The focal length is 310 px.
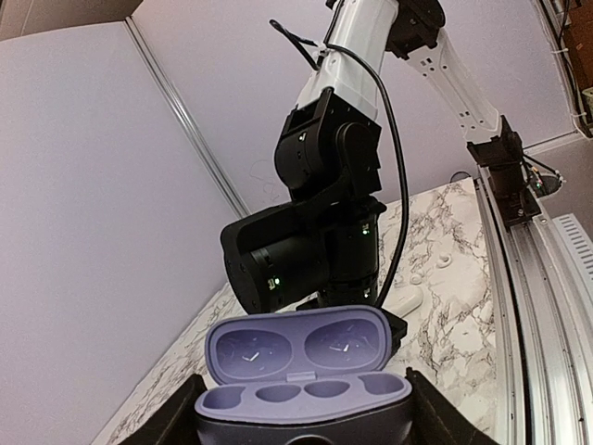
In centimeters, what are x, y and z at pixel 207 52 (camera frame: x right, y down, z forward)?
(-28.3, -52.4, 80.1)

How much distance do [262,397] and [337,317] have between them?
37mm

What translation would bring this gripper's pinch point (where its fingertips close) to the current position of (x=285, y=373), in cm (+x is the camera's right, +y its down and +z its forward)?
(-0.7, -0.4, 0.7)

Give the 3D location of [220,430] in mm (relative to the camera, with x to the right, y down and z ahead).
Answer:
(-21, 52, 67)

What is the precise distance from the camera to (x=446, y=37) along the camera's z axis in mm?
320

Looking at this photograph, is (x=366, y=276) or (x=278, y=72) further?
(x=278, y=72)

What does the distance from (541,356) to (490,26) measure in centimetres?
66.2

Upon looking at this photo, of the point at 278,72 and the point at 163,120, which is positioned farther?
the point at 163,120

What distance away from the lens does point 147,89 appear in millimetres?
850

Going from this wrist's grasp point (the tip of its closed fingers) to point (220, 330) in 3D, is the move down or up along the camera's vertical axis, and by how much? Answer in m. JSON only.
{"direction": "up", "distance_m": 0.019}

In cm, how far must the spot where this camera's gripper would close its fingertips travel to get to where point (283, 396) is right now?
1.2

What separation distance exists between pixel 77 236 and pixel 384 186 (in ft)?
2.557

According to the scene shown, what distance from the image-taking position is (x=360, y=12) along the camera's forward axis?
0.238m

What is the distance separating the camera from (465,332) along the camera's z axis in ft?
1.056

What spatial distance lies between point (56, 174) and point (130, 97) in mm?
348

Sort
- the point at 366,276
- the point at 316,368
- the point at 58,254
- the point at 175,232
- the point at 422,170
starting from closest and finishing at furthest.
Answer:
the point at 316,368, the point at 366,276, the point at 58,254, the point at 422,170, the point at 175,232

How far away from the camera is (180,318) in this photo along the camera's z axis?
2.499 ft

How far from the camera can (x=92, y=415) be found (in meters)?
0.489

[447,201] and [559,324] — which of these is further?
[447,201]

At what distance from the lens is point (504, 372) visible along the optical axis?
0.811ft

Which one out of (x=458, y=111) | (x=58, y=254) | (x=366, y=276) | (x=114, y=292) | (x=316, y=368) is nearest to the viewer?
(x=316, y=368)

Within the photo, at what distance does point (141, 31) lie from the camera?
2.722 ft

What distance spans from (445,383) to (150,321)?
67.2cm

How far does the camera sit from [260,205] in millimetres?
1022

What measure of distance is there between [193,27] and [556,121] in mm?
1021

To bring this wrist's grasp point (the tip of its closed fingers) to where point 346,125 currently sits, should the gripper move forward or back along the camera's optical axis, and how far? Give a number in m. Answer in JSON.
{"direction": "forward", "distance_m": 0.119}

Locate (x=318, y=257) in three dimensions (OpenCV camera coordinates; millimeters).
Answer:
(11, 20, 218)
